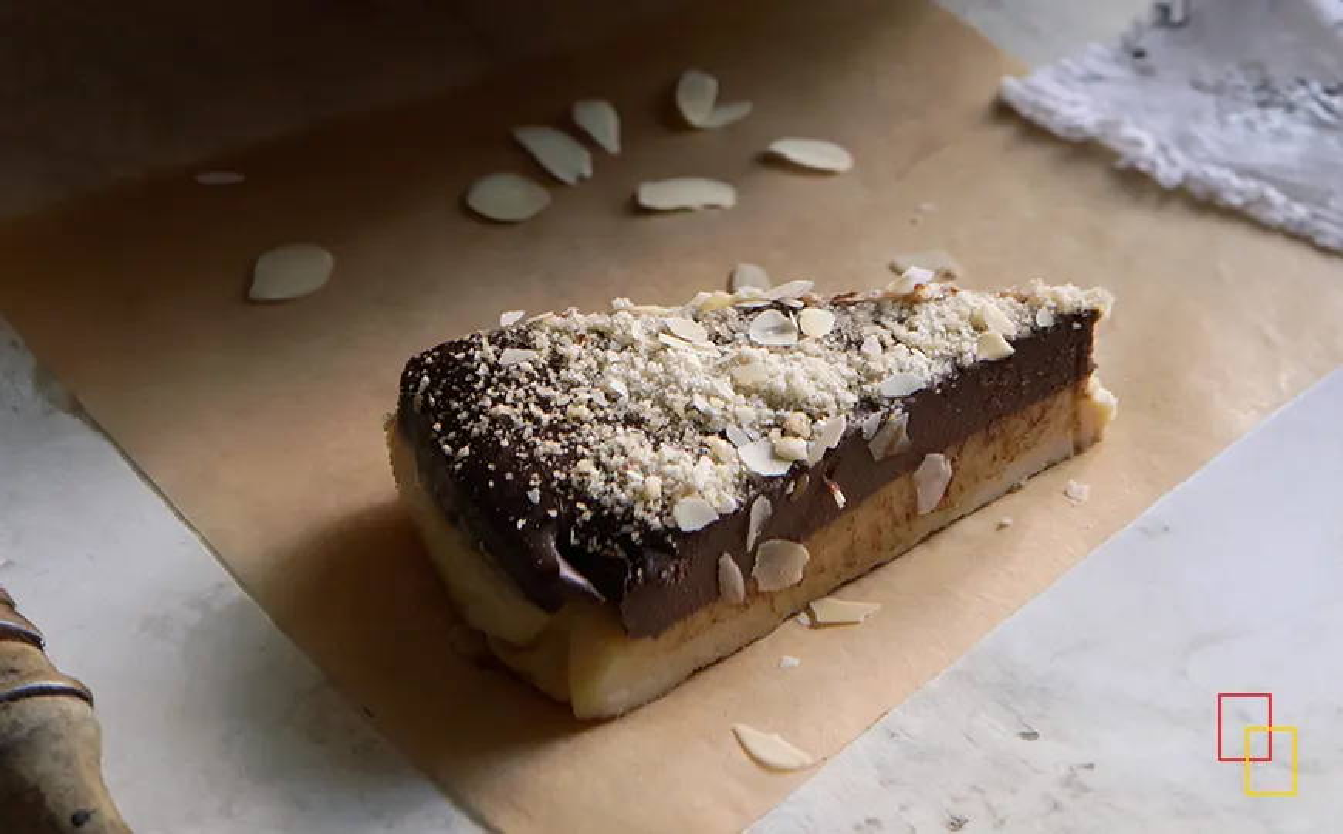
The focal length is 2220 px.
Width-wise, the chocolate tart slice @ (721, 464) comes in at 1.8 inches.
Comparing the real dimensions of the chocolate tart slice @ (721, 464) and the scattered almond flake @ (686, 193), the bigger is the chocolate tart slice.
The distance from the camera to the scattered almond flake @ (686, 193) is 15.1 inches.
